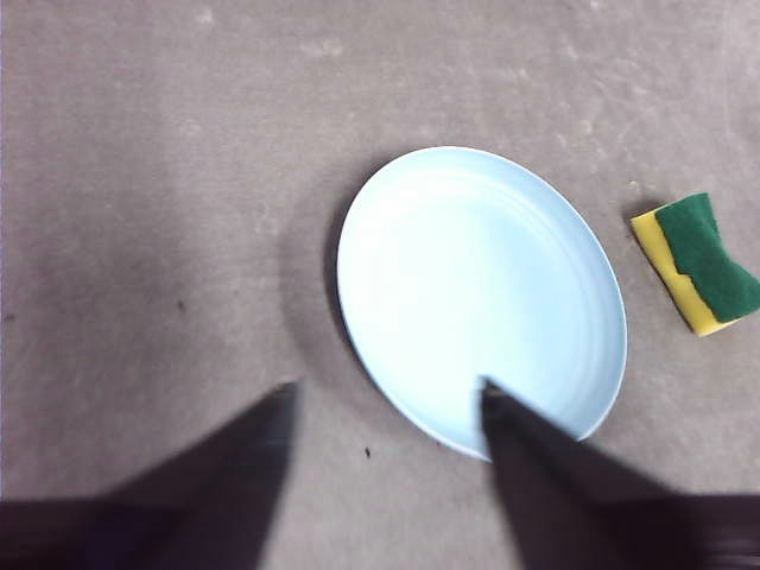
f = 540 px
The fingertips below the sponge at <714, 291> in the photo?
Yes.
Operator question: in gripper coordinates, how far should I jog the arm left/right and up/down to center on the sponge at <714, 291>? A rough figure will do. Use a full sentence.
Move the gripper 9 inches to the right and 3 inches down.
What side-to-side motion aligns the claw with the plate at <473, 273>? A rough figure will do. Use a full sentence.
I need to move sideways to line up with the plate at <473, 273>, and the move is 2 inches to the right.
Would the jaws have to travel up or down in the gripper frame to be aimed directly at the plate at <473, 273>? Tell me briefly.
Move the gripper down.
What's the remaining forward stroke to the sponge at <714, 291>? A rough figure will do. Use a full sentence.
Projected onto the approach axis, the distance from the fingertips to the sponge at <714, 291> comes to 10 inches.
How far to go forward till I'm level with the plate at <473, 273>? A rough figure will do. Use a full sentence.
Along the gripper's pointing direction, the plate at <473, 273> lies ahead of the fingertips by 9 inches.
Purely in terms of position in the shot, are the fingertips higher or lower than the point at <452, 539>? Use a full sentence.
In the shot, the fingertips appear higher than the point at <452, 539>.
